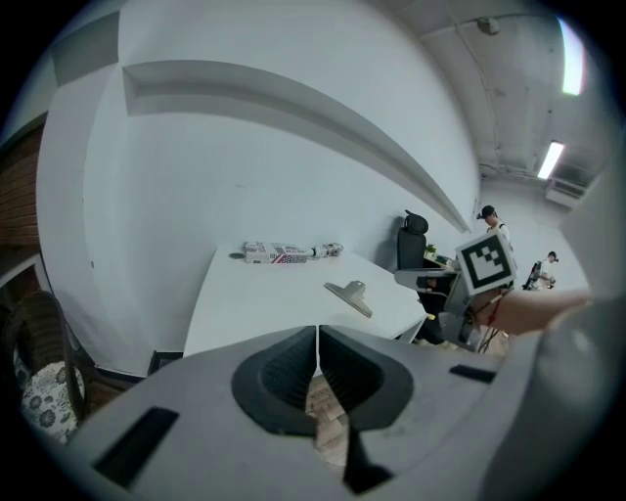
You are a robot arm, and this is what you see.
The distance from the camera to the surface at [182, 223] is 20 inches.
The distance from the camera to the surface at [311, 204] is 30 inches.
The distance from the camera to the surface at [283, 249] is 26 inches.
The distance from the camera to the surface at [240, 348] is 3 inches.
